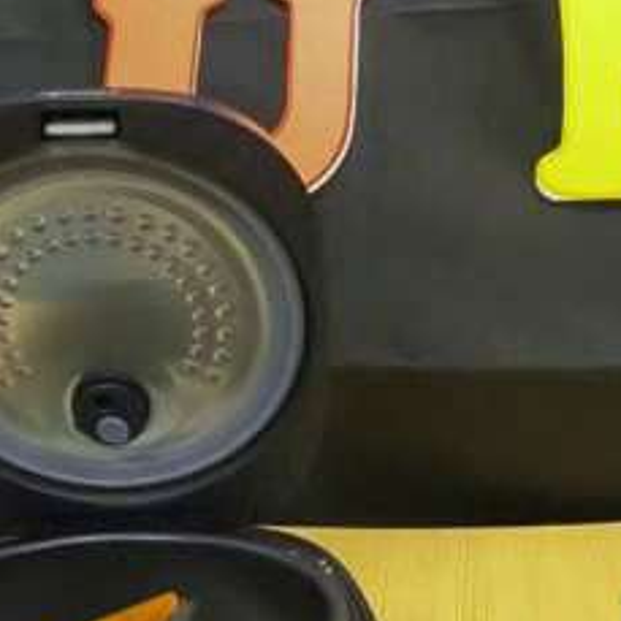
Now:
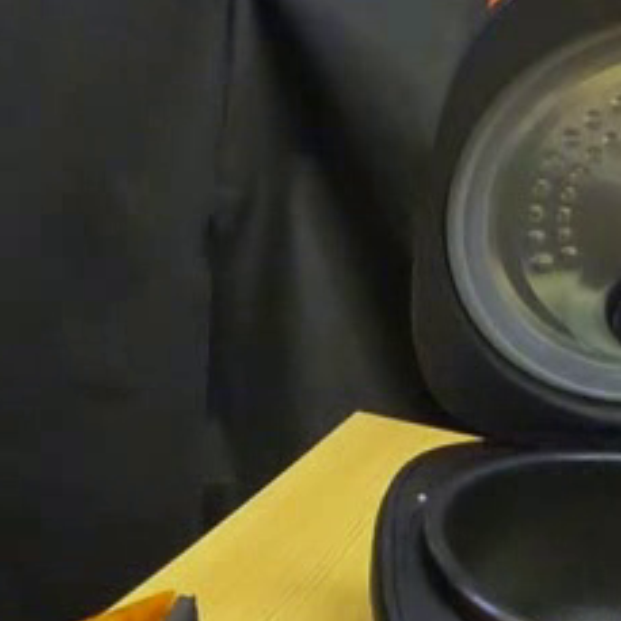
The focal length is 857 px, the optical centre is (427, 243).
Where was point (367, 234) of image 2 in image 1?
hidden
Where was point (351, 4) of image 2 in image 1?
out of view
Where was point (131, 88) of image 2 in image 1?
out of view
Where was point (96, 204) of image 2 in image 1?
out of view
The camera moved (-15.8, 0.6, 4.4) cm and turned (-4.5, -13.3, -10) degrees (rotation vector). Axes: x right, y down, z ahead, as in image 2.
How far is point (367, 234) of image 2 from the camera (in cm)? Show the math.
Match in image 1: hidden, so can't triangulate
Depth by eye ≈ 82.6 cm
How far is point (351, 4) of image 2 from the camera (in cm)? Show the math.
Match in image 1: out of view, so can't triangulate
Depth by eye ≈ 80.1 cm
